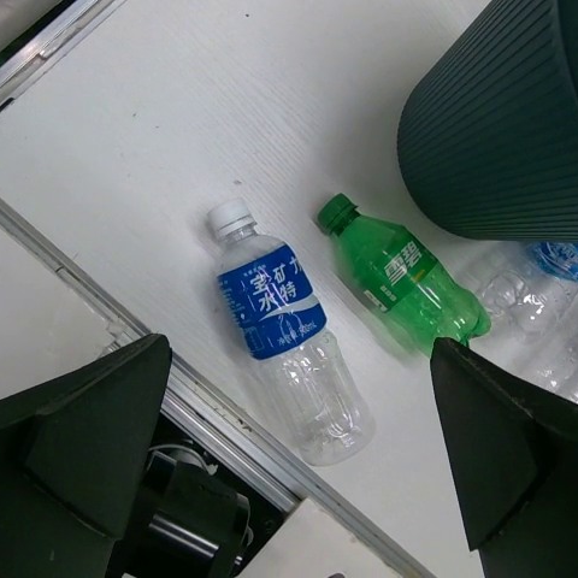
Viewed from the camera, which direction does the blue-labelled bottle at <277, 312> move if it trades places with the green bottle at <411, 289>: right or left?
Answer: right
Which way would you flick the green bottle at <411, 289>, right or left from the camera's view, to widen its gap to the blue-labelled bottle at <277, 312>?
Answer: right
